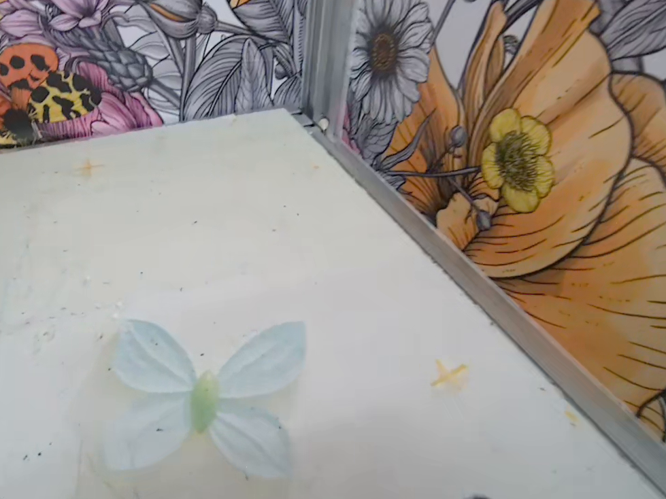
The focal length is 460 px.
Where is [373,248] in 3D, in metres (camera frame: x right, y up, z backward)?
(0.023, -0.001, -0.319)

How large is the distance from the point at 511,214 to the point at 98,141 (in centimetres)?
34.4

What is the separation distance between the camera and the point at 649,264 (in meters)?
0.288

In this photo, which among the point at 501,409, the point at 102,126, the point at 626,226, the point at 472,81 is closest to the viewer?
the point at 501,409

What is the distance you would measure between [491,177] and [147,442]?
0.292m

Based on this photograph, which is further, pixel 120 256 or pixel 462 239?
pixel 462 239

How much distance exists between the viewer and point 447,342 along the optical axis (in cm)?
26.6

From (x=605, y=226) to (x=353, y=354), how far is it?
0.165 meters

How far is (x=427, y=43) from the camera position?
0.395 metres

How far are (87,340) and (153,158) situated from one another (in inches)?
7.50

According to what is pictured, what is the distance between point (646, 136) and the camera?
27.7 cm

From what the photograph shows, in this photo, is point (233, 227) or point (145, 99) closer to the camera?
point (233, 227)

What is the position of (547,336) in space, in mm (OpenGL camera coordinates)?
(140, -57, -349)

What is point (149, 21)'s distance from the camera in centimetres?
40.4

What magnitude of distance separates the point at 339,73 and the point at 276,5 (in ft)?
0.296

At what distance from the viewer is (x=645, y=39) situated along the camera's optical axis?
26.8cm

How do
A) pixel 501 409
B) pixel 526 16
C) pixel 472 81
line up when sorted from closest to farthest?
pixel 501 409
pixel 526 16
pixel 472 81

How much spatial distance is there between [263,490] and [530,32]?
295 millimetres

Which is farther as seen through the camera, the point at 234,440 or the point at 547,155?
the point at 547,155

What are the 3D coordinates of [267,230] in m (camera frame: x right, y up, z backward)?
(-0.049, 0.012, -0.320)

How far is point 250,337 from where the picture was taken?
0.246m

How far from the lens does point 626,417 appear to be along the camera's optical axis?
307 millimetres

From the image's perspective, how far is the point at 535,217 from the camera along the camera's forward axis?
1.123ft
